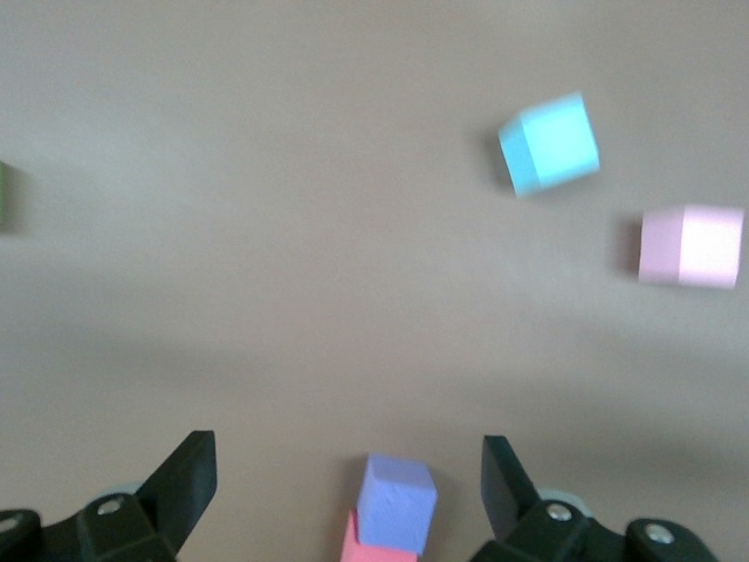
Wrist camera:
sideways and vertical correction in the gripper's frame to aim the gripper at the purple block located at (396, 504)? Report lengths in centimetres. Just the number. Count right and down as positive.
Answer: +2.6, +15.1
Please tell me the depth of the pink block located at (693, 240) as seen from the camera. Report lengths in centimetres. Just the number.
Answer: 41.6
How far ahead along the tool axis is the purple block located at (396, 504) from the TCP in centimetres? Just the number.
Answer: 22.4
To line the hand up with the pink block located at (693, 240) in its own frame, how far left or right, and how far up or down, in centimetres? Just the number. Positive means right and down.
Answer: +30.2, -8.2
